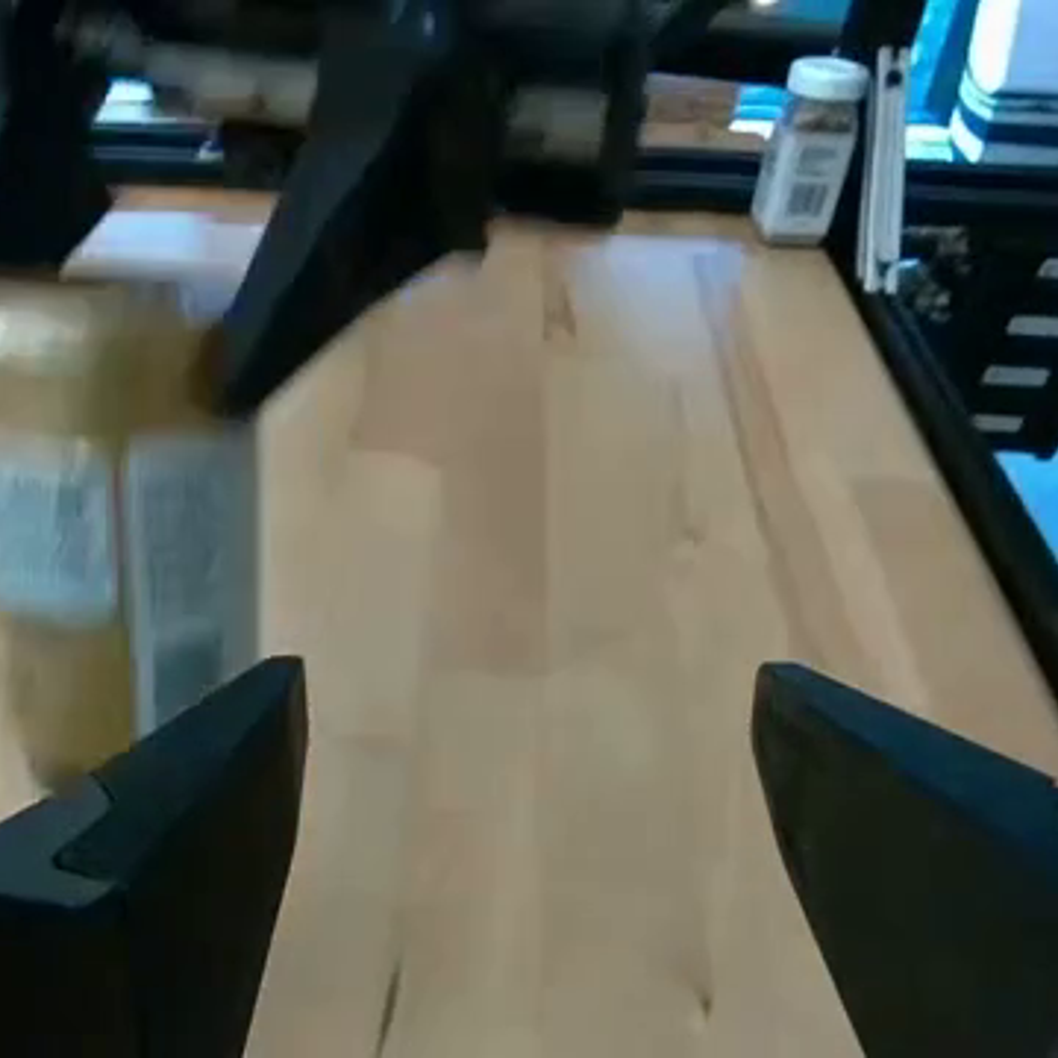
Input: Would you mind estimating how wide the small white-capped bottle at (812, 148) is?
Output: Width-wise, the small white-capped bottle at (812, 148) comes in at 5.1 centimetres.
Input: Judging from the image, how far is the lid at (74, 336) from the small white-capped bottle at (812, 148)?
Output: The distance from the lid at (74, 336) to the small white-capped bottle at (812, 148) is 55.8 centimetres.
